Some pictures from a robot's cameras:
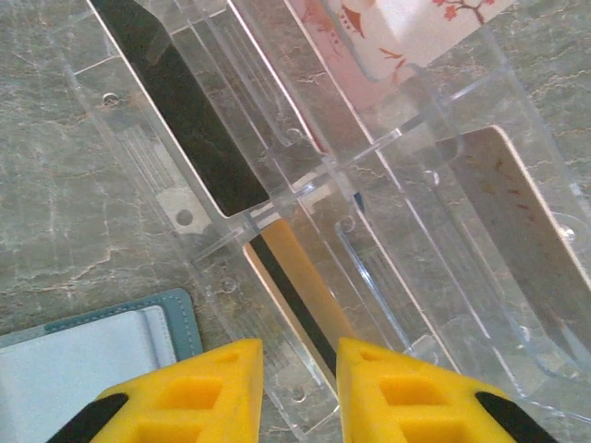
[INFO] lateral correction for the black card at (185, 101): Left.
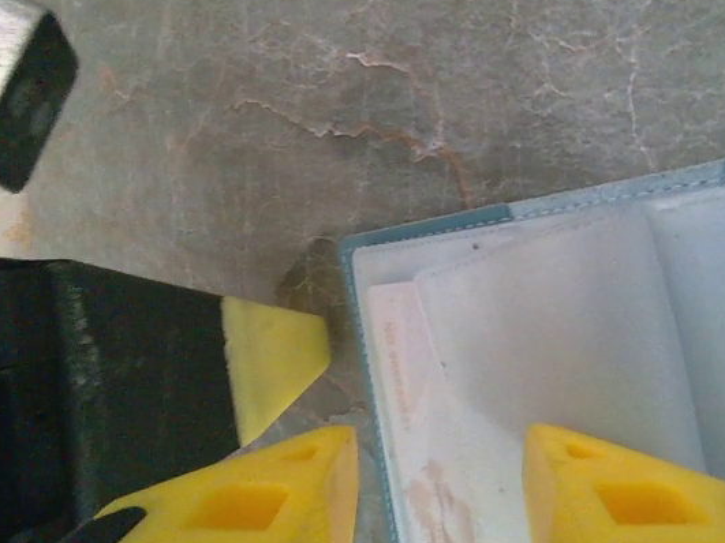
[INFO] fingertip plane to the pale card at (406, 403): 3.7 centimetres.
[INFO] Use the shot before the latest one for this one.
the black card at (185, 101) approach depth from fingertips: 10.7 centimetres.
